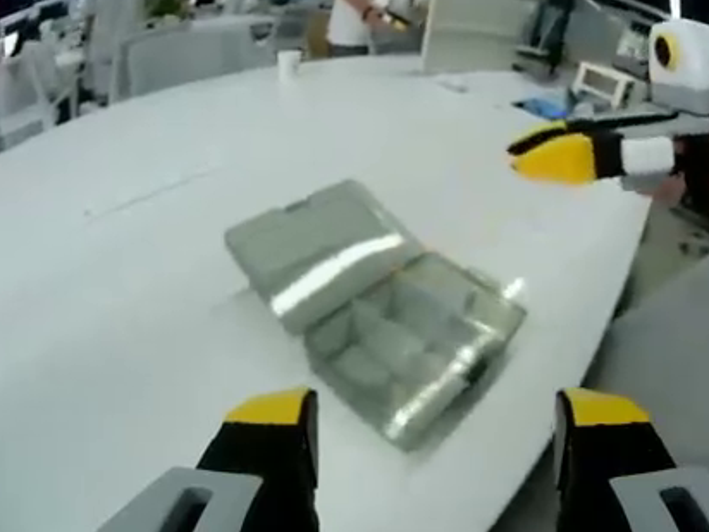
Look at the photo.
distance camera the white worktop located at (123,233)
42.1 cm

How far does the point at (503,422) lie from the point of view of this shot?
26.6 cm

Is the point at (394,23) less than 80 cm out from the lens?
no

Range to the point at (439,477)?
23.4 cm

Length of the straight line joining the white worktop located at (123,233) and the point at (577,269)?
60.5 cm

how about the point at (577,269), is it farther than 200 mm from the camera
yes

